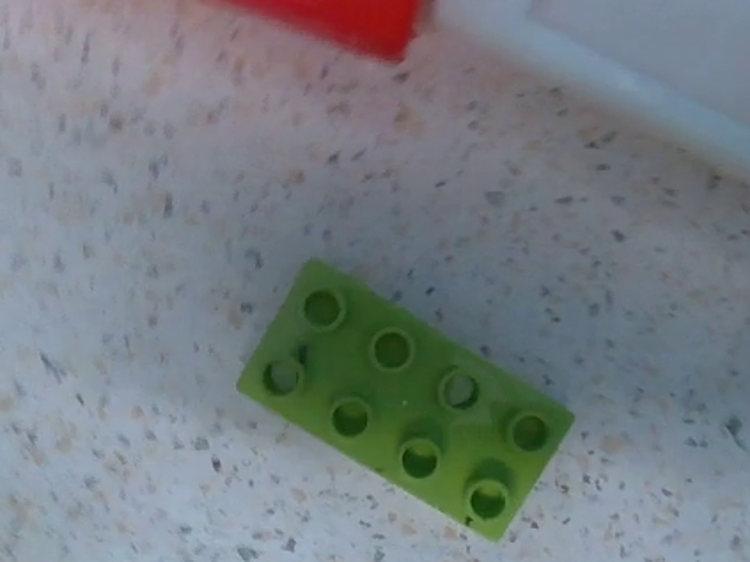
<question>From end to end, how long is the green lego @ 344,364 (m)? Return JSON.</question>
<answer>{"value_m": 0.063}</answer>
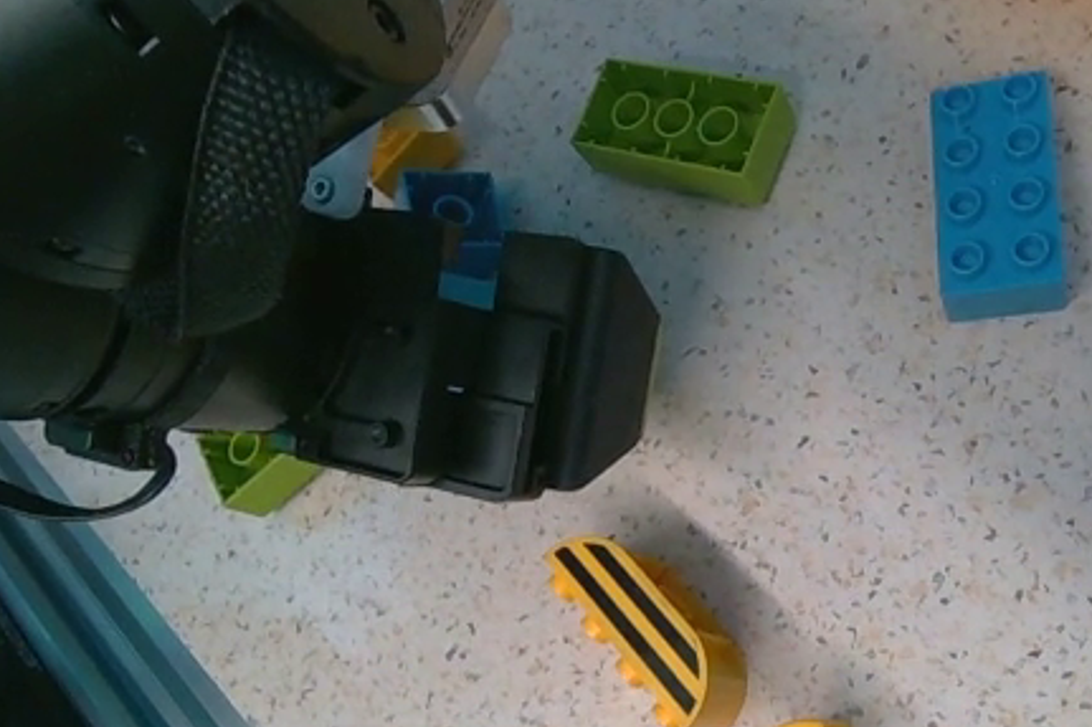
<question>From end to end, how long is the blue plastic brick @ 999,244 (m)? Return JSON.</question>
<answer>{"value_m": 0.066}</answer>
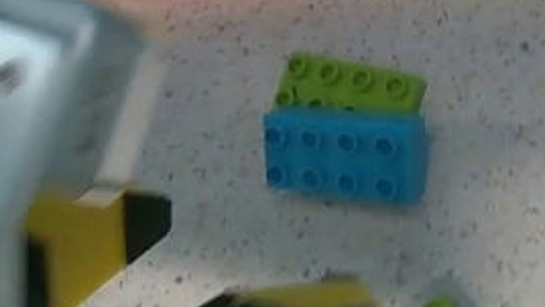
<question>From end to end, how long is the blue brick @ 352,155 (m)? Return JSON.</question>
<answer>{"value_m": 0.066}</answer>
